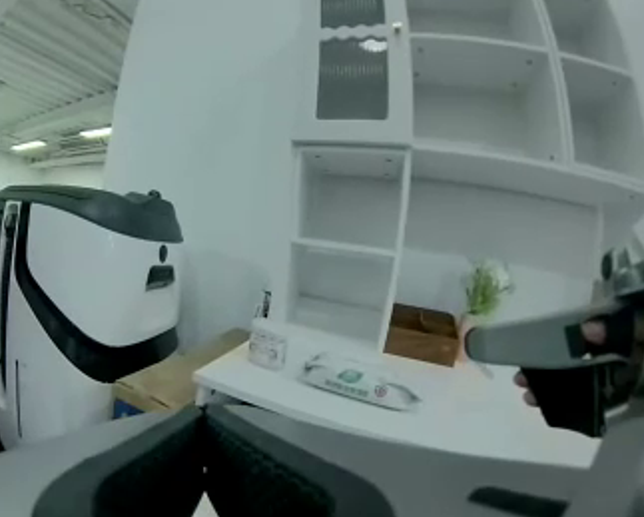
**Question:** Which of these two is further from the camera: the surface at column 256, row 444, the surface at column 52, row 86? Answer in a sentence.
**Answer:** As for the surface at column 256, row 444 and the surface at column 52, row 86, the farther away is the surface at column 52, row 86.

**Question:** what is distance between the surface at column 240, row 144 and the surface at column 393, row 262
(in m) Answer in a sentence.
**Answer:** The surface at column 240, row 144 and the surface at column 393, row 262 sit about 0.699 m from each other.

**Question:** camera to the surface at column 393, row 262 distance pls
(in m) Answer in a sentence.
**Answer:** The camera sees the surface at column 393, row 262 at a depth of 0.740 m.

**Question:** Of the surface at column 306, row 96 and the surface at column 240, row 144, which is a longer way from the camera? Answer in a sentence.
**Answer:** Of the surface at column 306, row 96 and the surface at column 240, row 144, the one farther from the camera is the surface at column 240, row 144.

